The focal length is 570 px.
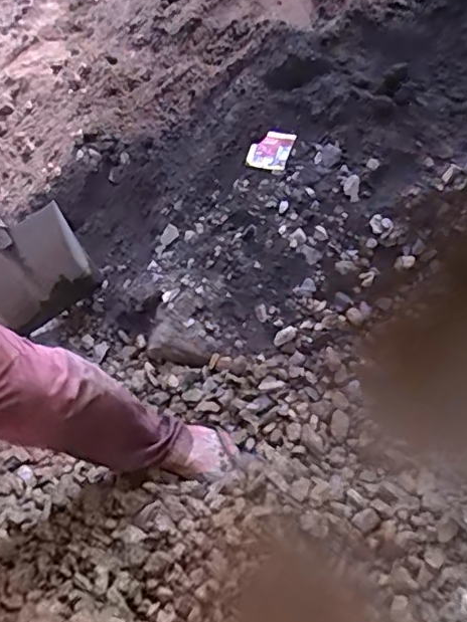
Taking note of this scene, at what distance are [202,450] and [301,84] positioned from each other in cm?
82.6

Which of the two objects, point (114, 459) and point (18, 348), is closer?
point (18, 348)

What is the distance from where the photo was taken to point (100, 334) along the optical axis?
4.096 ft

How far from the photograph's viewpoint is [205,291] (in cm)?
115.1

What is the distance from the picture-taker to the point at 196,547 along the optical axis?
836mm

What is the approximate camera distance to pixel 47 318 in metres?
1.230

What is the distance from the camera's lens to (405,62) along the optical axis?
1.224m

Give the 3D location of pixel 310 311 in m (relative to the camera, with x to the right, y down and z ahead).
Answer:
(0.145, -0.001, 1.098)

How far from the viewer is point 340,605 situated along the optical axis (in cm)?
85.0

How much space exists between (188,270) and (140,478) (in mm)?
424

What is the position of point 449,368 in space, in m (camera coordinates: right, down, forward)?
(0.391, 0.102, 1.069)

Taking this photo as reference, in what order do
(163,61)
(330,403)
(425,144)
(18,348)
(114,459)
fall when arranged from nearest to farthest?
(18,348), (114,459), (330,403), (425,144), (163,61)

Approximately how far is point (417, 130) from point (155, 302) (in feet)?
2.109

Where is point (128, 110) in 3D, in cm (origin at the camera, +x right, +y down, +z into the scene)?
(-26.9, -51.5, 142.4)

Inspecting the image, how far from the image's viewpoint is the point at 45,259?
108.8cm

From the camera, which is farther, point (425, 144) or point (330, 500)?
point (425, 144)

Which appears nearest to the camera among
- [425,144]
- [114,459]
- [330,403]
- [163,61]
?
[114,459]

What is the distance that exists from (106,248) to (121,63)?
1.952ft

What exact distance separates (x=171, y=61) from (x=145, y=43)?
14.8cm

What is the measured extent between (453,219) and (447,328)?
0.203 m

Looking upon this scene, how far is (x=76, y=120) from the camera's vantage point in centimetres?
149.8

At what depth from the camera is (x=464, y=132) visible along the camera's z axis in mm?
1154

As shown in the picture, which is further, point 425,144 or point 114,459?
point 425,144
